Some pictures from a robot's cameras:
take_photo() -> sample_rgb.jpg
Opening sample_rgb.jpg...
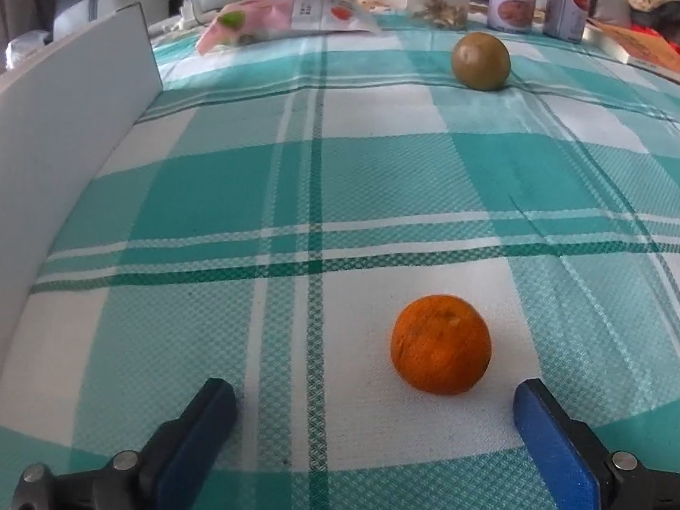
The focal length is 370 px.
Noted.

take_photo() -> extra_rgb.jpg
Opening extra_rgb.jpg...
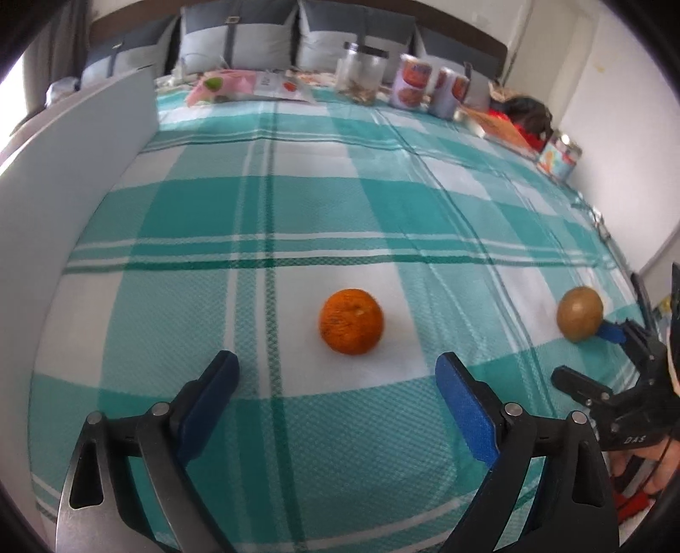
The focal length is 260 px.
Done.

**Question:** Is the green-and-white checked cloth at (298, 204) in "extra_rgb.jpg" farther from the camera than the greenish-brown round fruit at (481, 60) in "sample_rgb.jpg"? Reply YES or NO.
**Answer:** NO

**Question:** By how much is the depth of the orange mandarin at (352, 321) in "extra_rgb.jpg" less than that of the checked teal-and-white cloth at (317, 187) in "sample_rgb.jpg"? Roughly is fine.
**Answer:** 6 centimetres

